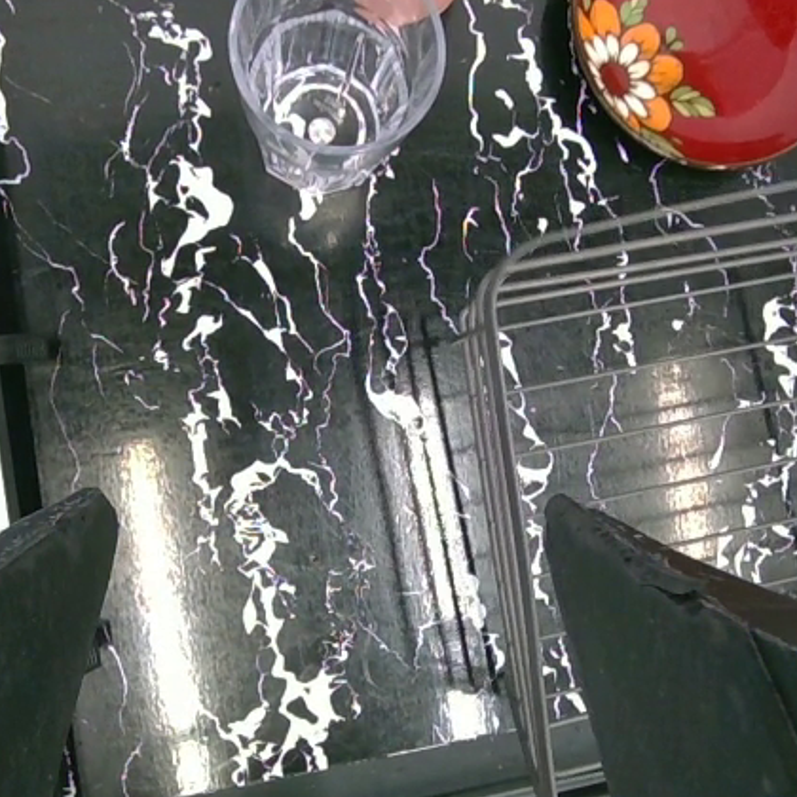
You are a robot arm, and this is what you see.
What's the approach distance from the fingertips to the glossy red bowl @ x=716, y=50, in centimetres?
31.6cm
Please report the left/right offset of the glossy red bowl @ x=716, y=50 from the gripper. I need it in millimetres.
right 199mm
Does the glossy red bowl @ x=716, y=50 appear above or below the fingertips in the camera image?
above
